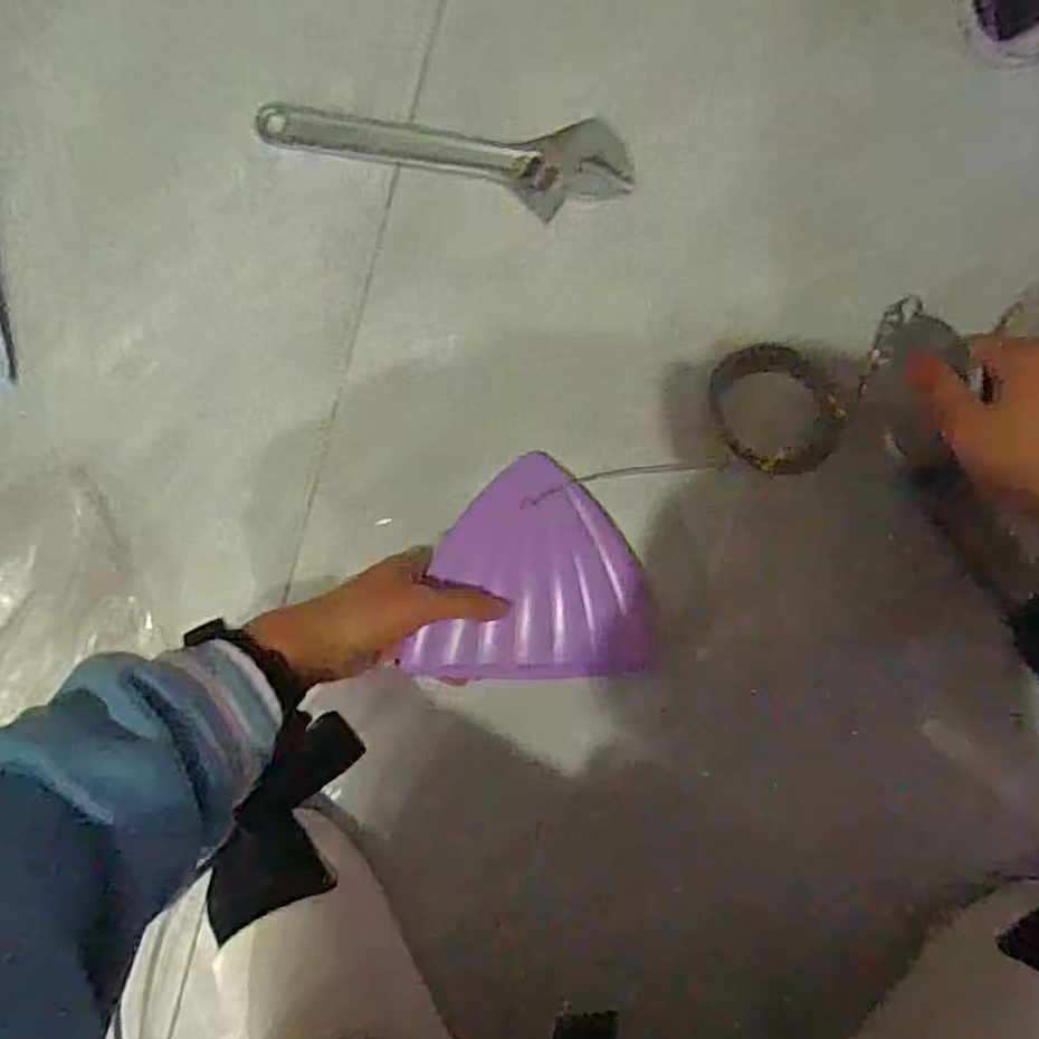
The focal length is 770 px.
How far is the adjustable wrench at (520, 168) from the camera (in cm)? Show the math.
Opposite edges: (261, 139), (631, 156)
Physical span parallel to the image plane ≈ 24.1 cm
Span in pixels = √((631 - 261)² + (156 - 139)²) = 370 px
Distance = focal length × physical span / span in pixels = 770 × 24.1 / 370 = 50.2 cm
